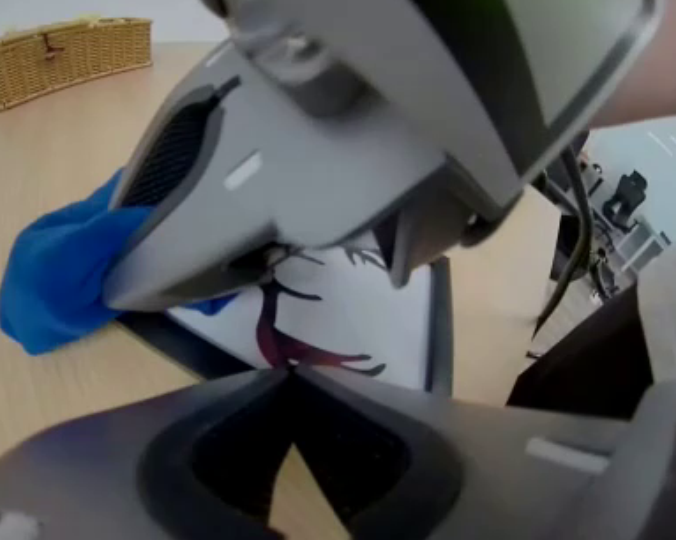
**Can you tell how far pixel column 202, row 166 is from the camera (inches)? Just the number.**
2.9

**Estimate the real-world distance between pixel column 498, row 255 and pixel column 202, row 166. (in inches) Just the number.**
13.0

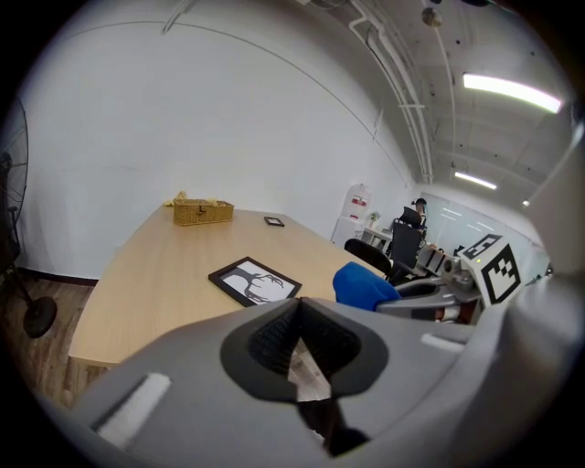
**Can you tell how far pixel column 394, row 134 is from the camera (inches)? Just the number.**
82.4

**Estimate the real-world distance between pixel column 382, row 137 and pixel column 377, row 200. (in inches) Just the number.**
46.7

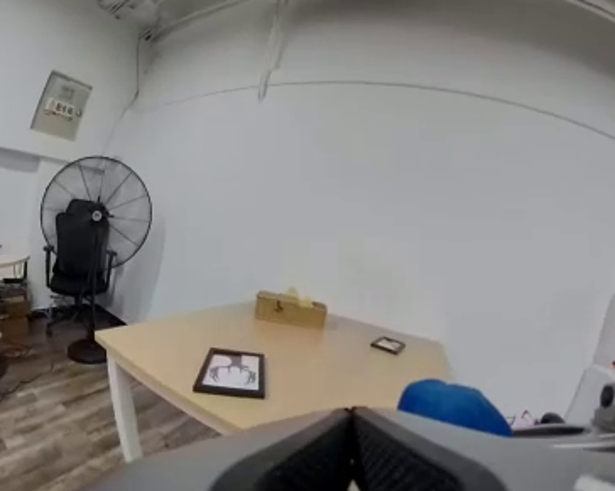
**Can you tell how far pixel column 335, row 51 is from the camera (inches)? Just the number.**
73.7

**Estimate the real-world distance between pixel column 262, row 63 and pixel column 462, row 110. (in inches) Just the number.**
70.0

